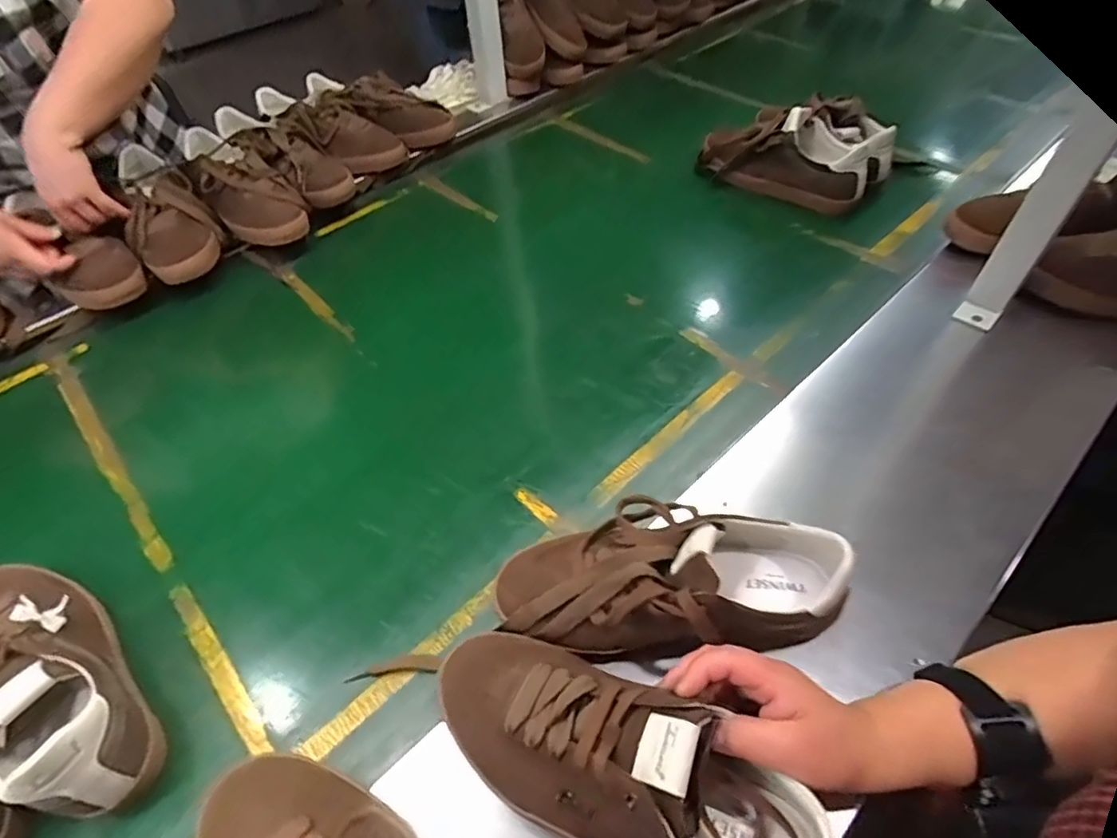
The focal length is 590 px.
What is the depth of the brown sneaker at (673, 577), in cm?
43.8
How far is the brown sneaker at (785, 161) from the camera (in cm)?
90.7
